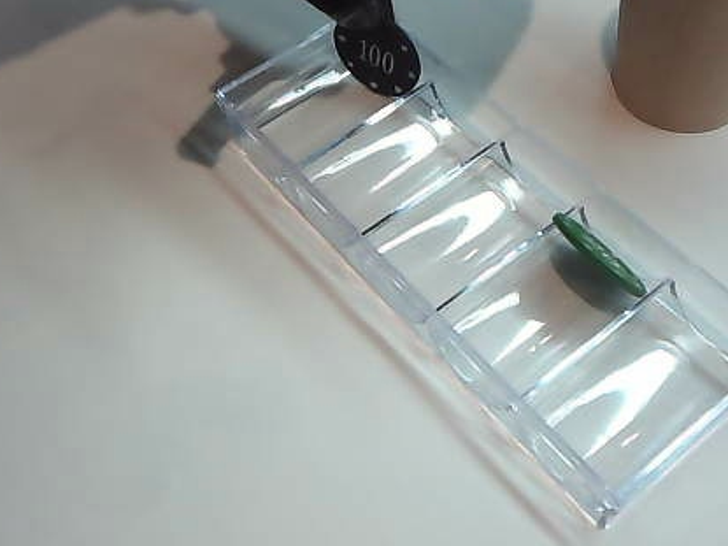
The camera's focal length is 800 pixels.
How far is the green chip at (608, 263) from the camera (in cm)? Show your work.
Actual size ≈ 3.9 cm
Endpoints: (555, 214), (643, 295)
Apparent size = √((643 - 555)² + (295 - 214)²) = 120 px
Distance from the camera = focal length · actual size / apparent size = 800 · 3.9 / 120 = 26.0 cm
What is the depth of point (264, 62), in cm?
34.7
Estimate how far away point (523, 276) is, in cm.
28.4
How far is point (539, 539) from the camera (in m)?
0.238
